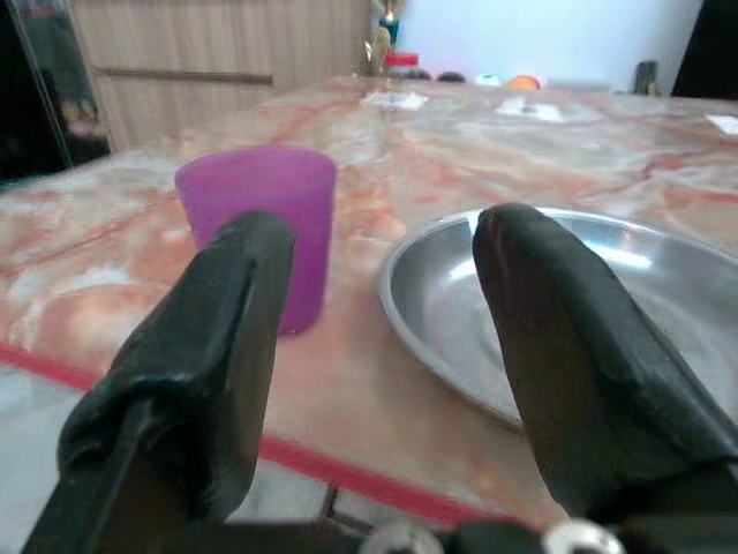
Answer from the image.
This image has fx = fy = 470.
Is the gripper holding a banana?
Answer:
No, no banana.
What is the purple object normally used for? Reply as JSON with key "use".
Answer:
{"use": "holding drinks"}
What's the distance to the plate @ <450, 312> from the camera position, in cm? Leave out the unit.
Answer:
24.4
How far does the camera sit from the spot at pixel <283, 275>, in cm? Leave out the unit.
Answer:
9.3
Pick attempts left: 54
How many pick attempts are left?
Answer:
There are 54 pick attempts left.
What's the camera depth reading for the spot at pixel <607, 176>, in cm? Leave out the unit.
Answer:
43.9
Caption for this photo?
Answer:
Gripper over a marbled tabletop
